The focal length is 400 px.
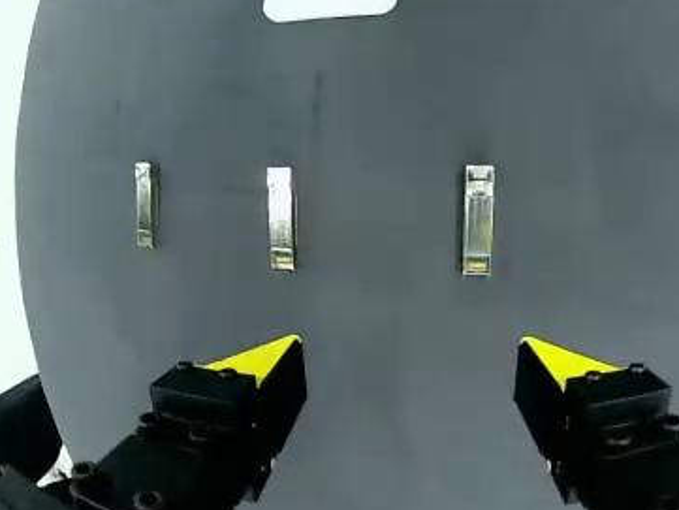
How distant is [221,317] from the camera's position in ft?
0.82

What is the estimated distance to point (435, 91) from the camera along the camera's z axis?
0.19m

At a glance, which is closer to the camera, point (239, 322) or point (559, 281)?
point (559, 281)

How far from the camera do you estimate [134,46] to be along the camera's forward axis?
24.1cm

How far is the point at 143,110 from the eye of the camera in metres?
0.24

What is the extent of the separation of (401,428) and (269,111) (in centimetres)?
20.6

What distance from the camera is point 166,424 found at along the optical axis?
0.250 ft

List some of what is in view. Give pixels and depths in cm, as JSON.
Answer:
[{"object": "modules", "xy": [281, 215], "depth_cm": 22.0}]

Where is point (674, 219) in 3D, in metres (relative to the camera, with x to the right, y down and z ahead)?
(0.184, -0.013, 0.162)

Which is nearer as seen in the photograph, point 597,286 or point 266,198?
point 597,286

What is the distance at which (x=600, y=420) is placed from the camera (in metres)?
0.06

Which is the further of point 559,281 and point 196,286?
point 196,286

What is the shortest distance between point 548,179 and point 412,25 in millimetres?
112

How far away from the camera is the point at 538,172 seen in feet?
0.59

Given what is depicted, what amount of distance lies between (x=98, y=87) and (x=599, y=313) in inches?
15.16

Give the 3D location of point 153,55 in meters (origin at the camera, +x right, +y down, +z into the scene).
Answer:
(-0.142, -0.133, 0.237)

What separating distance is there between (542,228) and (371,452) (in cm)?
17.8

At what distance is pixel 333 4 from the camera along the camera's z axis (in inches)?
7.53
